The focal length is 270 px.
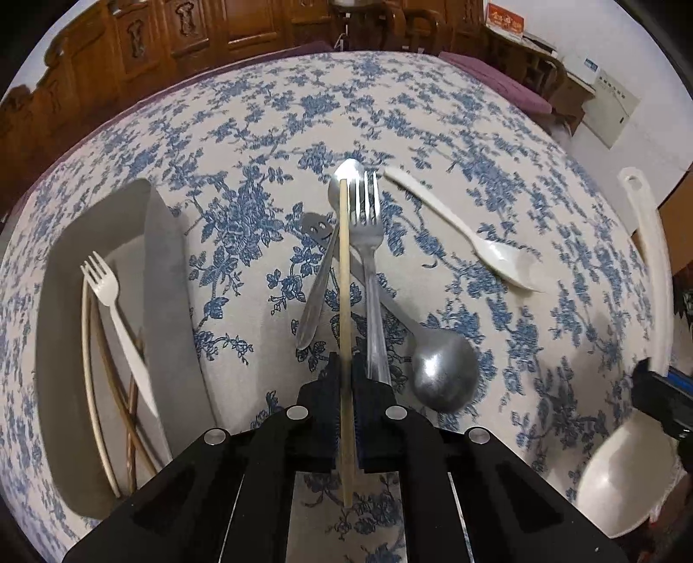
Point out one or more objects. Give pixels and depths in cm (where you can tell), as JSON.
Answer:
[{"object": "metal fork", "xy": [368, 243], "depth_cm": 17.1}, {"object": "white plastic fork", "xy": [106, 286]}, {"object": "white plastic spoon", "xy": [472, 241], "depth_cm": 17.7}, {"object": "metal spoon", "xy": [442, 373], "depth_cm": 13.8}]

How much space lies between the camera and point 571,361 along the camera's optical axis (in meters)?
0.141

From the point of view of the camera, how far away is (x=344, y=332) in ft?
0.424

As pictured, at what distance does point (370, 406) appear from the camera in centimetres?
8.4

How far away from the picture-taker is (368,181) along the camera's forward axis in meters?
0.181

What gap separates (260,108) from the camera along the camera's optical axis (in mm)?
258

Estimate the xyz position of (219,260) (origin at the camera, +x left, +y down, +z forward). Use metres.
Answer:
(0.086, -0.023, 0.167)

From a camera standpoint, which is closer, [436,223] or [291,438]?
[291,438]

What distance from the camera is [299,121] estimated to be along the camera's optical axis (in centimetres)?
24.1

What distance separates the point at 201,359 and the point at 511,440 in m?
0.195

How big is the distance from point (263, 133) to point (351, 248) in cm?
17.6

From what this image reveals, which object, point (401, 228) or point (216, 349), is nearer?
point (216, 349)

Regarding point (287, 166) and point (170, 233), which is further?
point (287, 166)

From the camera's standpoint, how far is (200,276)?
0.529ft

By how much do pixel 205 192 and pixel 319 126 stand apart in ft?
0.439

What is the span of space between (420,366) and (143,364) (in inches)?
6.53

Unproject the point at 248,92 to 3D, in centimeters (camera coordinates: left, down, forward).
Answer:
(14.1, -29.3, 28.5)

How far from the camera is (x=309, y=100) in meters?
0.265
